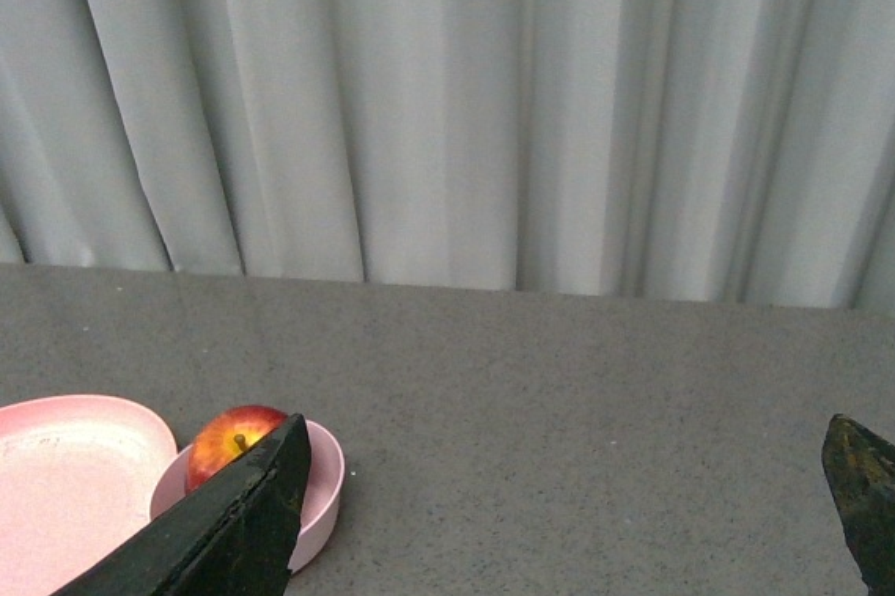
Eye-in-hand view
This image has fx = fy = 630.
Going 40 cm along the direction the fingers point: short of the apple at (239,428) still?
no
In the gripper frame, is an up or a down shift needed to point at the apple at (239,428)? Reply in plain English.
For pointing at the apple at (239,428), the required vertical shift in the tool frame is down.
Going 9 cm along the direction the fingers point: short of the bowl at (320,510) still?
yes
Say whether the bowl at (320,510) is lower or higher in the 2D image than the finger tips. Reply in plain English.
In the 2D image, the bowl at (320,510) appears lower than the finger tips.
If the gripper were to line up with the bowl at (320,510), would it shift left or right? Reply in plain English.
With respect to the fingers, the bowl at (320,510) is located on the left.
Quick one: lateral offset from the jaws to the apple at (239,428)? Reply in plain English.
Measured sideways from the fingers, the position of the apple at (239,428) is 16.9 cm left.
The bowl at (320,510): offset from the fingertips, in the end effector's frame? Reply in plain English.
In the gripper's own frame, the offset from the fingertips to the bowl at (320,510) is 13.1 cm left, 26.4 cm down and 21.0 cm forward.
